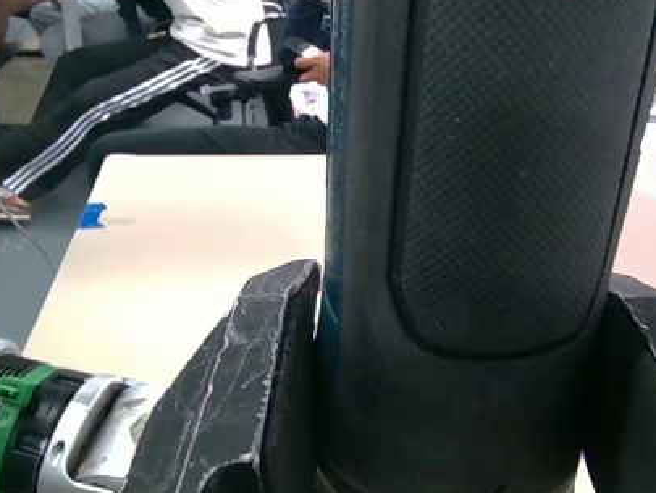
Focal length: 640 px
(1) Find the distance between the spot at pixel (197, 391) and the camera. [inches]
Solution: 2.6 in
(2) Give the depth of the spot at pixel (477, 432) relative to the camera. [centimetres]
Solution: 7.3 cm
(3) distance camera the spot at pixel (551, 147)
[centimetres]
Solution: 5.8 cm
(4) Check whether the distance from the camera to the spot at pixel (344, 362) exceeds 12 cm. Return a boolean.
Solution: false
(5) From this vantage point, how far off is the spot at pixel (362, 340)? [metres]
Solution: 0.071 m
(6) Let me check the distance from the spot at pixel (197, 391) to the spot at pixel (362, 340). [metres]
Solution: 0.018 m
